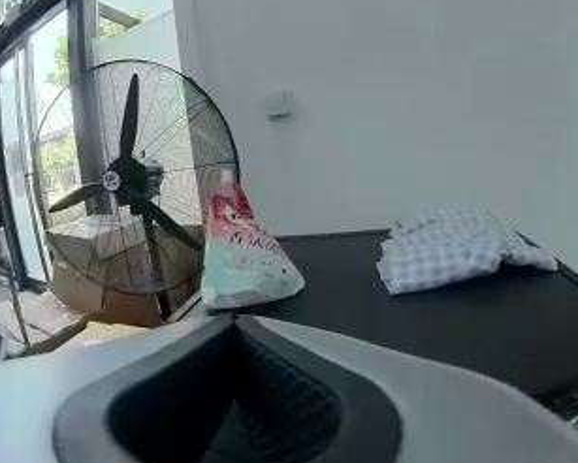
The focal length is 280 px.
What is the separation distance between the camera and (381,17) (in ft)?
2.396

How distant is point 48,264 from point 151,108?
79.61 inches

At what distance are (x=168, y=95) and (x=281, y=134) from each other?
1.314 ft

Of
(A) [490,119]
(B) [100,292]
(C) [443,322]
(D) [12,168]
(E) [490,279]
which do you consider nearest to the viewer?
(C) [443,322]

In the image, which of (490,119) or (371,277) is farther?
(490,119)

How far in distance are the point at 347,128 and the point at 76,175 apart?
1668mm

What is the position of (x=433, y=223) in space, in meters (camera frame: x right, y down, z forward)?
(0.290, -0.010, 0.560)

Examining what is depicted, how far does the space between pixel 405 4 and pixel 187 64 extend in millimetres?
789

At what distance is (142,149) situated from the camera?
809 mm

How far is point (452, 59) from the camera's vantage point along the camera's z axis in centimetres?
72.6

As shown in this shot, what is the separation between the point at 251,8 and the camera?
80.1 centimetres

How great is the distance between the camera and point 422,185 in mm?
868

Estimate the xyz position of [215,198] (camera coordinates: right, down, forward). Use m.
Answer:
(-0.127, -0.056, 0.484)

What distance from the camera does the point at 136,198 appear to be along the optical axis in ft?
2.579

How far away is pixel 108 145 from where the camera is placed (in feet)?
4.738

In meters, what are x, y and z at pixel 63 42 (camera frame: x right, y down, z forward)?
(-1.545, -1.269, 1.310)

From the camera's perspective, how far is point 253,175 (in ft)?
3.259

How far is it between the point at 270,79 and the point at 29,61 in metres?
2.203

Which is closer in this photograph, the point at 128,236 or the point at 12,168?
the point at 128,236

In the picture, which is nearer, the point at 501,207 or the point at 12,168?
the point at 501,207

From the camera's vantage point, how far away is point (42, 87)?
1478mm

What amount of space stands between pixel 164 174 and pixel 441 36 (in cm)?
103.2

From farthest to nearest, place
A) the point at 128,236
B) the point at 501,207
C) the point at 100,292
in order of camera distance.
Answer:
the point at 128,236 > the point at 100,292 > the point at 501,207
